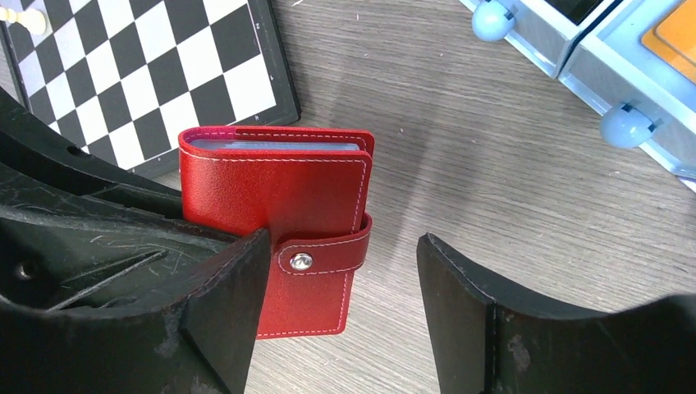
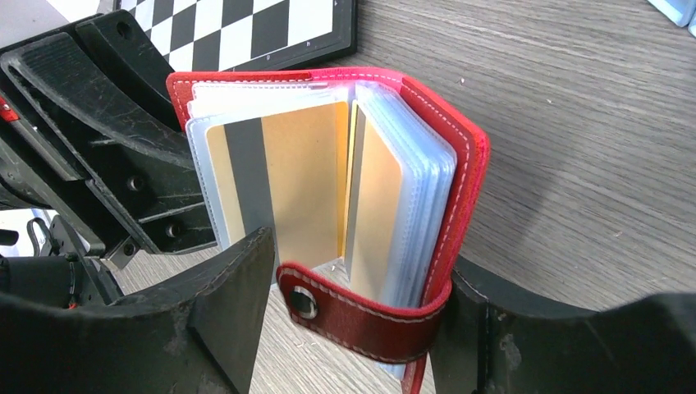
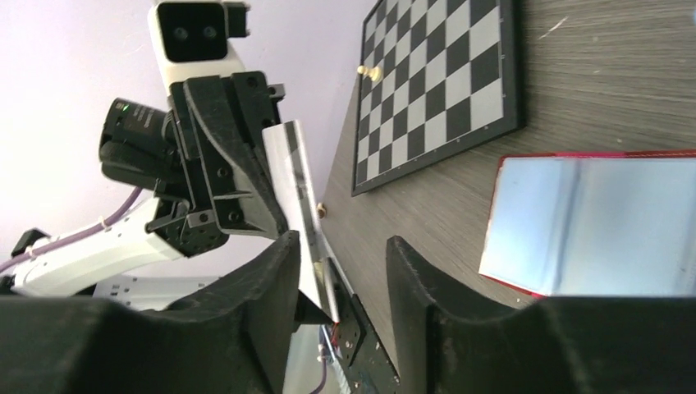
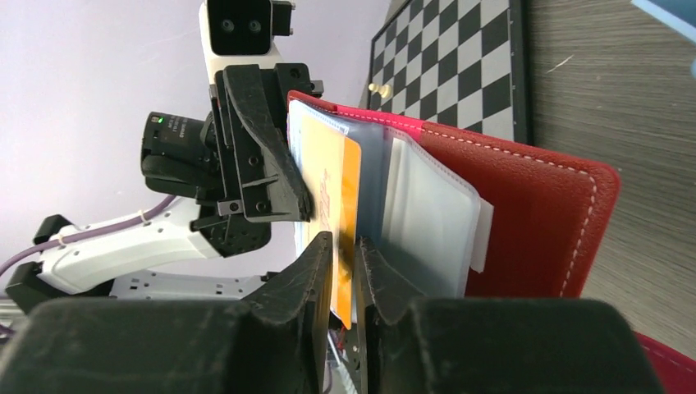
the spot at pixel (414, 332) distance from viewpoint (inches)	1.3
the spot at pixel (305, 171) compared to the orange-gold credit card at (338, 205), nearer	orange-gold credit card at (338, 205)
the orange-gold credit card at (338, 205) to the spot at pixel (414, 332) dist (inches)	4.1
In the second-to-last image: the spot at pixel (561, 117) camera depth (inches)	10.2
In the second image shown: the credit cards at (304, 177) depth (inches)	5.3
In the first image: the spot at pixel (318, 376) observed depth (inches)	11.1
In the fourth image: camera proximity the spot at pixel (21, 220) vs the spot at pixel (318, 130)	spot at pixel (318, 130)
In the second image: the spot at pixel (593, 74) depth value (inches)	6.2
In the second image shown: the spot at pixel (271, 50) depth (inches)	9.5
